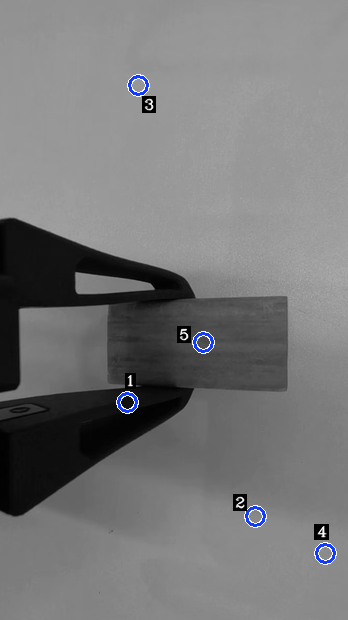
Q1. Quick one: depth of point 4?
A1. 4.3 inches

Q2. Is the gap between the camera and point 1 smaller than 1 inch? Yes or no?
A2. No

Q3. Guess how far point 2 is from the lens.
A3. 4.5 inches

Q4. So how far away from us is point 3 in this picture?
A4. 5.6 inches

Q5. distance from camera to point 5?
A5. 4.1 inches

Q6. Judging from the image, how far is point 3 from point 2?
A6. 6.7 inches

